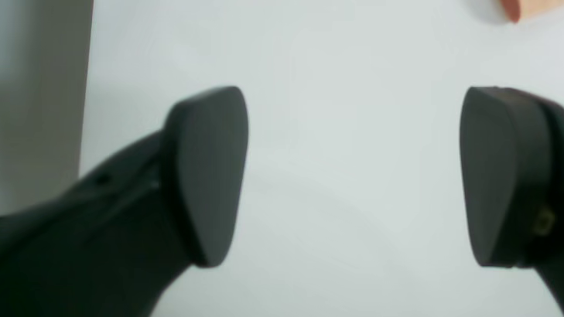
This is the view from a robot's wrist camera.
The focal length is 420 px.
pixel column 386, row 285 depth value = 250 millimetres
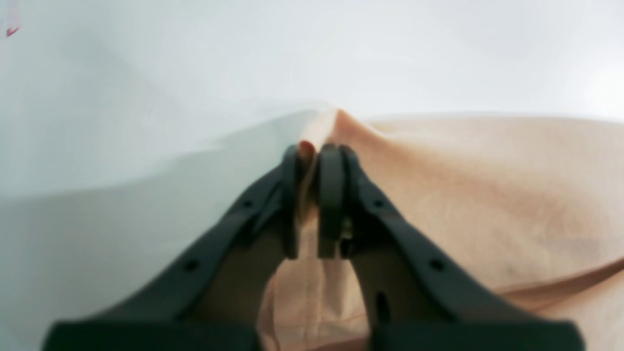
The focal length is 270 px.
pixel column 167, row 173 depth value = 118 millimetres
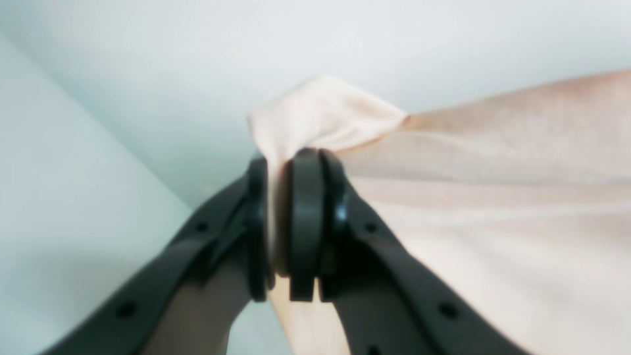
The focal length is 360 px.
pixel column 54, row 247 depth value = 525 millimetres
